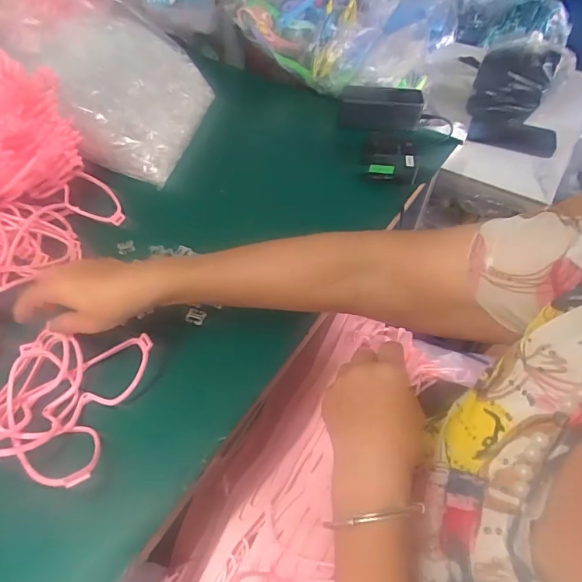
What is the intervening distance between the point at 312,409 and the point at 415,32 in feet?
2.340

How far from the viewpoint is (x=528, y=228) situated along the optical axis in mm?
291

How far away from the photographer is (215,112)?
747 mm

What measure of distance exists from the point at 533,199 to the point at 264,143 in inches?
18.82

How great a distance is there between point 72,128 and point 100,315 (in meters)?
0.348

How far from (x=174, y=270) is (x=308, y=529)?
294 mm

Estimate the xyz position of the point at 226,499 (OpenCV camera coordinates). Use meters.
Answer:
(-0.070, 0.223, 0.469)

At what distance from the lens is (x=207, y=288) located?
38.3 centimetres

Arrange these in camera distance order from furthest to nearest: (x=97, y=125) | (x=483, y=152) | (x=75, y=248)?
(x=483, y=152) > (x=97, y=125) > (x=75, y=248)

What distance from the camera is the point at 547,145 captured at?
2.809ft

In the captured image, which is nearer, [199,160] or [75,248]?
[75,248]

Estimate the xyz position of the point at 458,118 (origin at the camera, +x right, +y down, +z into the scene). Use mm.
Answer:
(332, -343, 874)

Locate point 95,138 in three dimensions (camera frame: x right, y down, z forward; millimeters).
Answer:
(-279, -218, 608)

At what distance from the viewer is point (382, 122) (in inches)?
29.11

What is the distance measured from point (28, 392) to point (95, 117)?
408 mm

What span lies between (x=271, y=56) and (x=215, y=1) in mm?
165

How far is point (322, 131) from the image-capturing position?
0.761 metres

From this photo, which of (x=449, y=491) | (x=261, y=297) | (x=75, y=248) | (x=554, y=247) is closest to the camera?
(x=554, y=247)

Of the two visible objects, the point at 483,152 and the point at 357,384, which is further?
the point at 483,152

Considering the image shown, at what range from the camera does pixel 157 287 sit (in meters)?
0.376

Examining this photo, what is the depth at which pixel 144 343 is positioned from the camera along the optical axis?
0.406 metres

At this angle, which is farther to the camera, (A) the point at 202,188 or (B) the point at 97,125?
(A) the point at 202,188

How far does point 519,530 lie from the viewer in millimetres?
245
